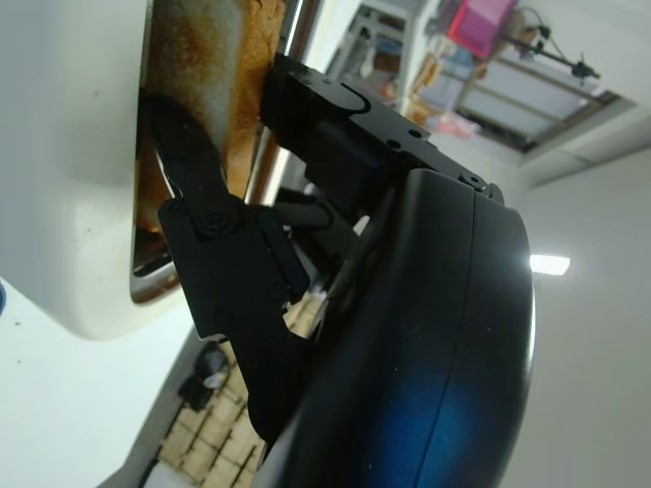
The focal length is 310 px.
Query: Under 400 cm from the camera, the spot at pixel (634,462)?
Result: Yes
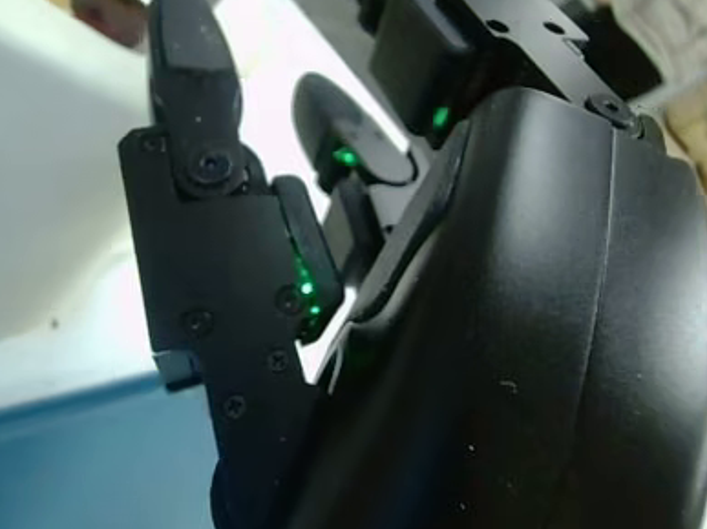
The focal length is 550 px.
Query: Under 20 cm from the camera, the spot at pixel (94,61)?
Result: Yes
